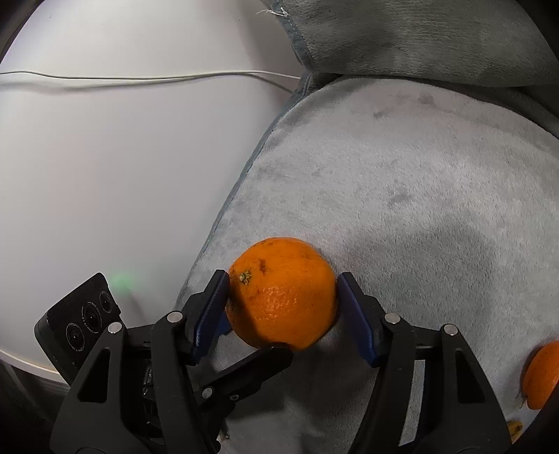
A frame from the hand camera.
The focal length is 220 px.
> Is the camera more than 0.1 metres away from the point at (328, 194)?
Yes.
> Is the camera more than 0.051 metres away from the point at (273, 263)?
Yes.
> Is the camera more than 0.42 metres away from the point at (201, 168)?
No.
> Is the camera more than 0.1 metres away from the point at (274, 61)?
Yes.
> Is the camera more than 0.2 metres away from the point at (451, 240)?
No.
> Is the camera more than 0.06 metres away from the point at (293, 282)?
Yes.
